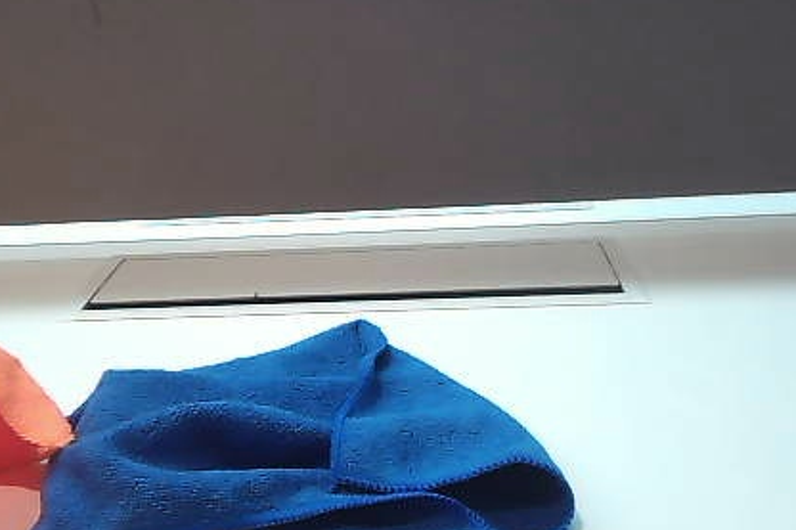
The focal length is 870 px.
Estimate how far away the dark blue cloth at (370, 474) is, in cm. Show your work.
Actual size ≈ 21.1 cm
Endpoints: (74, 438), (573, 500)
Size in the image = sqrt((573 - 74)^2 + (500 - 438)^2) = 503 px
Depth = focal length * actual size / size in the image = 870 * 21.1 / 503 = 36.5 cm
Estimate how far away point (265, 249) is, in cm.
69.4
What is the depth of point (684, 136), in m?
0.663
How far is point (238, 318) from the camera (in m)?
0.581
